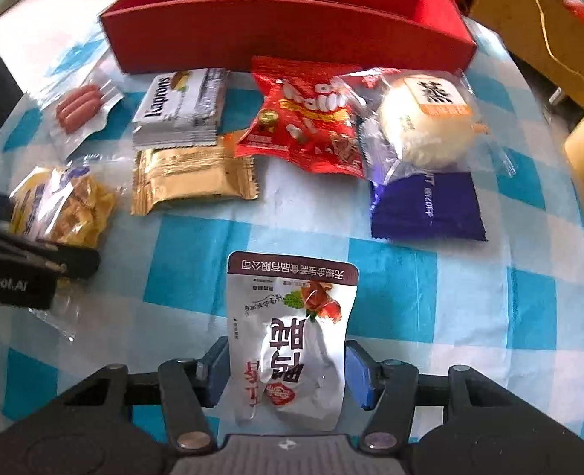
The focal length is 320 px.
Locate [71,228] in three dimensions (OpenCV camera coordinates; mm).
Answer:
(-132, -9, 158)

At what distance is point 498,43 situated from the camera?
11.63 inches

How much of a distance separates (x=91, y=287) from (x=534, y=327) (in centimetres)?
28.3

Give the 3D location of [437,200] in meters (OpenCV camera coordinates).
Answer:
(0.086, -0.024, 0.175)

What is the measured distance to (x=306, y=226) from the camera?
0.177 metres

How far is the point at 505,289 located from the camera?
16.8cm

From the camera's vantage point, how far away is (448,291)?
166mm

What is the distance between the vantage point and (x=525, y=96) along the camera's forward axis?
25.2 centimetres

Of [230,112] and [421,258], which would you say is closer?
[421,258]

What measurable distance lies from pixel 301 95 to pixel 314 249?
10.4 centimetres

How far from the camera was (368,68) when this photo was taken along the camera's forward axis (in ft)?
0.668

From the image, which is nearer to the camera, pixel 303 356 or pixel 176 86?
pixel 303 356

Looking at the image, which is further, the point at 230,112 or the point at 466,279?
the point at 230,112

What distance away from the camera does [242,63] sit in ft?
0.708

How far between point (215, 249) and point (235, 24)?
0.514 feet

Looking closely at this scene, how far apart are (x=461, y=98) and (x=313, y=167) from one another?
9.8 centimetres

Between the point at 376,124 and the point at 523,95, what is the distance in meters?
0.245

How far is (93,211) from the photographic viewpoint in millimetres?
168

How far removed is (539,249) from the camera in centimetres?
18.1

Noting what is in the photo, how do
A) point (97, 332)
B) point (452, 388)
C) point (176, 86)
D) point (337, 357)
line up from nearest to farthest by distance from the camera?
point (452, 388) → point (337, 357) → point (97, 332) → point (176, 86)

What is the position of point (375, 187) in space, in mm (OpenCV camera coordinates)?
(48, -29, 180)

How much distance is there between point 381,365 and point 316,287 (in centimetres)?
5.2

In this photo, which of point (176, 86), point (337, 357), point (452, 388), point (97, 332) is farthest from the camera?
point (176, 86)
